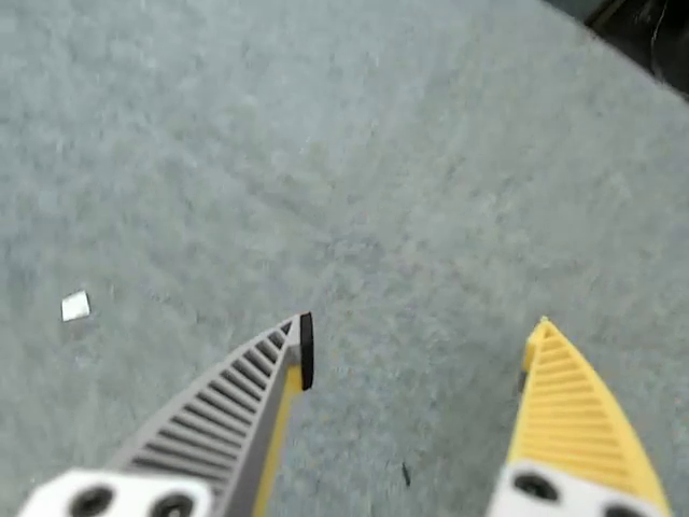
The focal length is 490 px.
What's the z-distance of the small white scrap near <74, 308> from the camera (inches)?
11.1 inches
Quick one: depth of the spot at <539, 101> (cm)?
38.6 centimetres
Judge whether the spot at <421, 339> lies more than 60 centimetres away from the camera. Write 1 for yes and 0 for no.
0
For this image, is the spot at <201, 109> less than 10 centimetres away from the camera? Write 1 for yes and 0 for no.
0
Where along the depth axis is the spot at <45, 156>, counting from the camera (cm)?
30.0 centimetres
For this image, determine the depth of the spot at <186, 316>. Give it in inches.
11.5 inches
